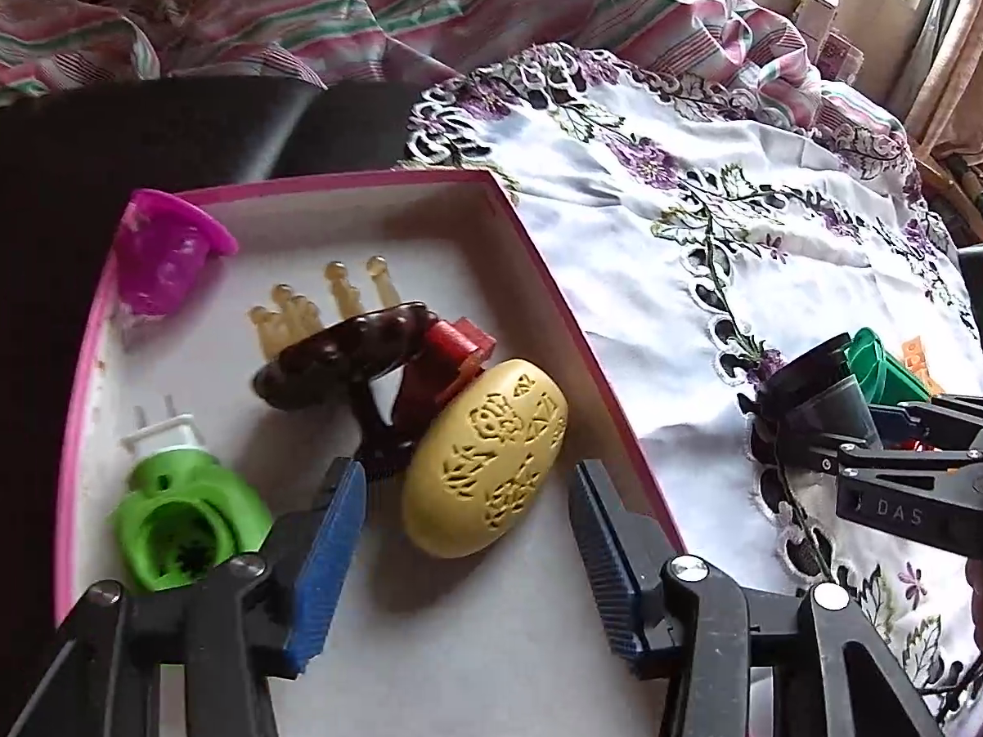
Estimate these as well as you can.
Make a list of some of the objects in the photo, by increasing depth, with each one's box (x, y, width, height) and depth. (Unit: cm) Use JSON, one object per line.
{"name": "green plastic toy", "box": [113, 415, 159, 177], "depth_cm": 11.6}
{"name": "yellow oval soap", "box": [402, 360, 166, 198], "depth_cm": 14.7}
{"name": "red plastic object", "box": [392, 318, 104, 121], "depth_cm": 15.6}
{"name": "green plastic toy", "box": [846, 328, 85, 77], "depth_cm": 21.8}

